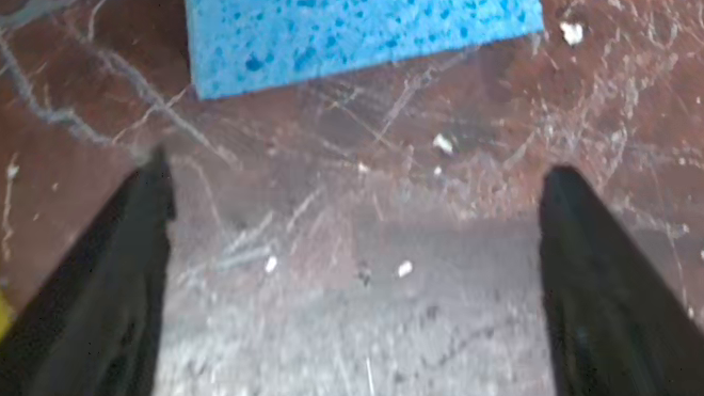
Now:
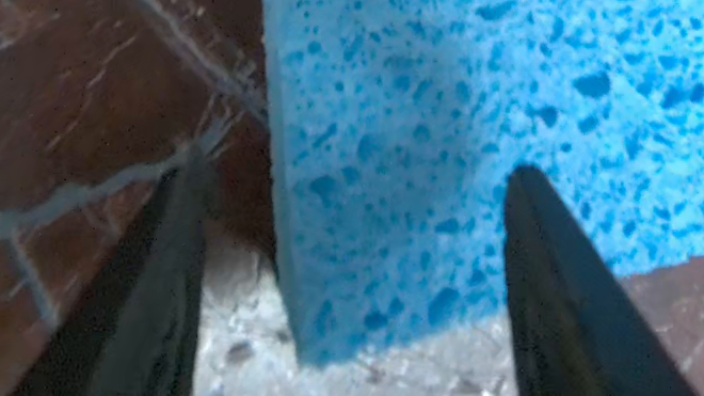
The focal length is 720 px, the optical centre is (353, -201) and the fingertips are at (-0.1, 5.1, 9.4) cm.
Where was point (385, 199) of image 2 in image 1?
out of view
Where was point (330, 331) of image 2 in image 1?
[221, 69]
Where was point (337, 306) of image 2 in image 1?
[226, 52]
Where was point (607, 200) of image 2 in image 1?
out of view
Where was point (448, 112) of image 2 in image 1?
out of view
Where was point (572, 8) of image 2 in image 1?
out of view
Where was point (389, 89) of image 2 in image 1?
out of view
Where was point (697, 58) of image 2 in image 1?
out of view
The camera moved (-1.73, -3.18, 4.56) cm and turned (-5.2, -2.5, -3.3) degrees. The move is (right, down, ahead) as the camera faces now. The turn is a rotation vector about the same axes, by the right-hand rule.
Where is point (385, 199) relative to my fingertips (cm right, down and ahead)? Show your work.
Match in image 1: out of view, so can't triangulate
Depth by eye ≈ 10.1 cm
Right of the camera ≈ 0.4 cm
Down from the camera ≈ 5.3 cm
Offset = (right, down, depth) - fingertips = (0.4, 5.3, 10.1) - (-0.1, 5.1, 9.4) = (0.5, 0.2, 0.7) cm
Is that point where the fingertips would close? maybe
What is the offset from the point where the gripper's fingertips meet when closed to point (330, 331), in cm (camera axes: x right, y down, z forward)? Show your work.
Match in image 1: (221, 69)
Lens distortion: small
Without the rotation = (221, 69) rotated by (5.2, 2.5, 3.3) degrees = (244, -12)
Shift in y = -12 - 331 = -343 px
Pixels from centre = -12 - (-201) = 189 px
Depth = (focal length * move down - pixels from centre * move ahead) / shift = (720 * (-3.18) - 189 * 4.56) / (-343) = (-2289.6 - 861.84) / (-343) = -3151.44 / (-343) = 9.2 cm
Right of the camera ≈ -0.3 cm
Down from the camera ≈ 6.4 cm
Offset = (right, down, depth) - fingertips = (-0.3, 6.4, 9.2) - (-0.1, 5.1, 9.4) = (-0.2, 1.3, -0.2) cm
Is that point where the fingertips would close? maybe
